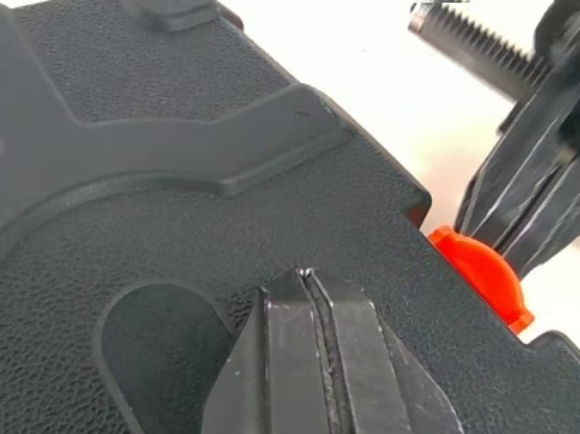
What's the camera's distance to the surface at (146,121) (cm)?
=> roughly 12.8 cm
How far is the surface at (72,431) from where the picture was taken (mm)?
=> roughly 82 mm
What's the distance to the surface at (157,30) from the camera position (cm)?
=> roughly 15.4 cm
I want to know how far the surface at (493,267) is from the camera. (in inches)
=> roughly 4.9 in
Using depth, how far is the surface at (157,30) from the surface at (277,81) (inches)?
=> roughly 1.4 in
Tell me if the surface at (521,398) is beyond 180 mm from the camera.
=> no
